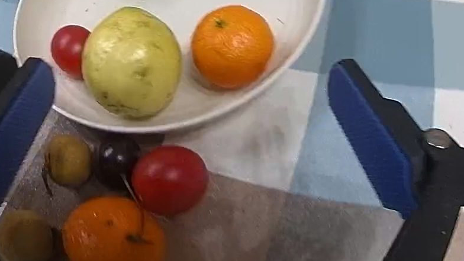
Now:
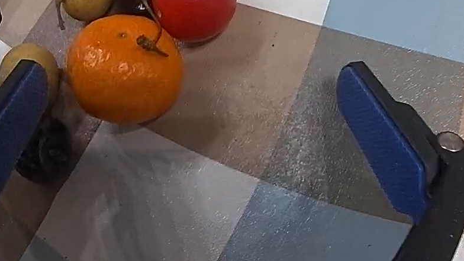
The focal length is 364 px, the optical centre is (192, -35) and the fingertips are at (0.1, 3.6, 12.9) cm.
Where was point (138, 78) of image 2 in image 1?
[128, 259]
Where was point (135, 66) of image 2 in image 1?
[124, 253]
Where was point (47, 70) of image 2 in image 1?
[42, 231]
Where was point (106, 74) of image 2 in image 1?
[100, 257]
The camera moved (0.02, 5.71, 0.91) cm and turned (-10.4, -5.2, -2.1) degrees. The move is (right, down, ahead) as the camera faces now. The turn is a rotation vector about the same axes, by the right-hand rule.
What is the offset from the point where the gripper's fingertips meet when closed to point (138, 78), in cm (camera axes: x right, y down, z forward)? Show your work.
Same point in image 1: (128, 259)
Lens distortion: too large to triangulate
Depth ≈ 12.3 cm
Right of the camera ≈ -1.9 cm
Down from the camera ≈ 4.0 cm
Offset = (right, down, depth) − fingertips = (-1.9, 4.0, 12.3) − (0.1, 3.6, 12.9) = (-2.0, 0.4, -0.6) cm
Between the fingers? maybe
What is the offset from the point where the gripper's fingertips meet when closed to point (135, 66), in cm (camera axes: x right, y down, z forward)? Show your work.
Same point in image 1: (124, 253)
Lens distortion: too large to triangulate
Depth ≈ 12.4 cm
Right of the camera ≈ -2.0 cm
Down from the camera ≈ 3.6 cm
Offset = (right, down, depth) − fingertips = (-2.0, 3.6, 12.4) − (0.1, 3.6, 12.9) = (-2.1, 0.0, -0.5) cm
Between the fingers? maybe
